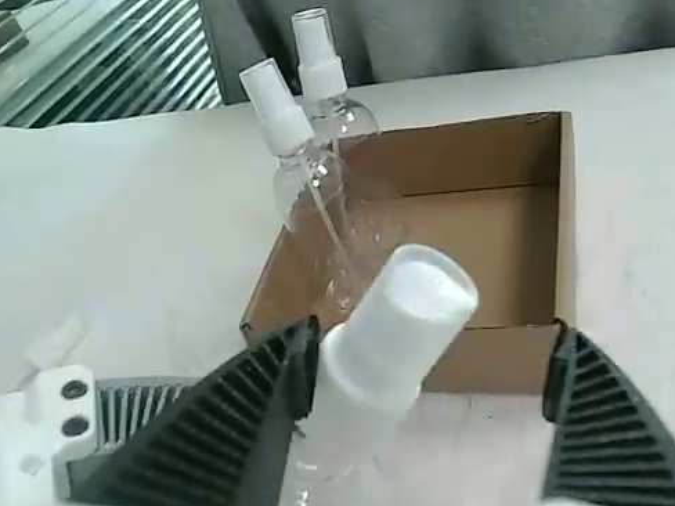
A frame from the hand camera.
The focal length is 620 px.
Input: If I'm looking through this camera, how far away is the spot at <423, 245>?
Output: The spot at <423, 245> is at a depth of 370 millimeters.
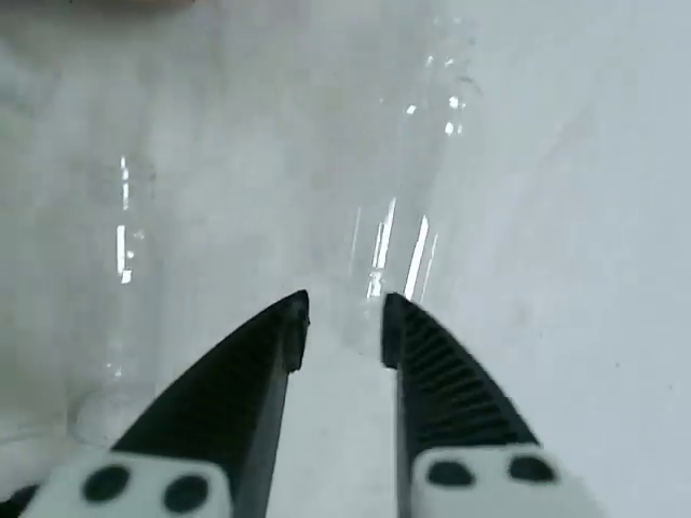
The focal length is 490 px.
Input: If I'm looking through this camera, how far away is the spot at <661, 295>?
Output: The spot at <661, 295> is at a depth of 197 millimeters.
